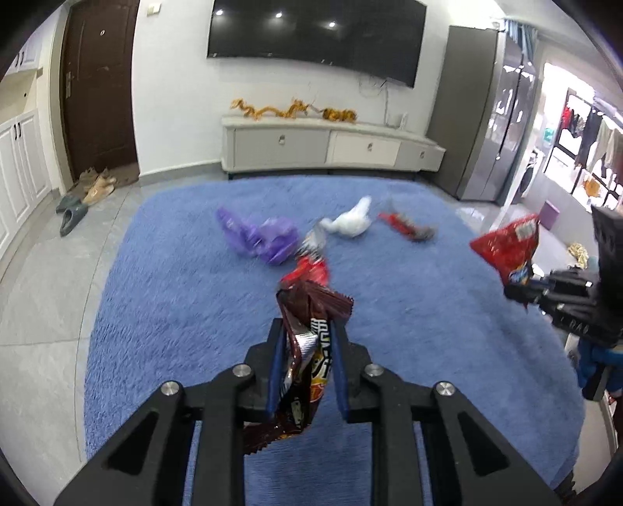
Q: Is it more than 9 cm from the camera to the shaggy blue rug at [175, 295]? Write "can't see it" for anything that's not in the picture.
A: yes
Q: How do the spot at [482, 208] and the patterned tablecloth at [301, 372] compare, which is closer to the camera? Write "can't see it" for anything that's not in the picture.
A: can't see it
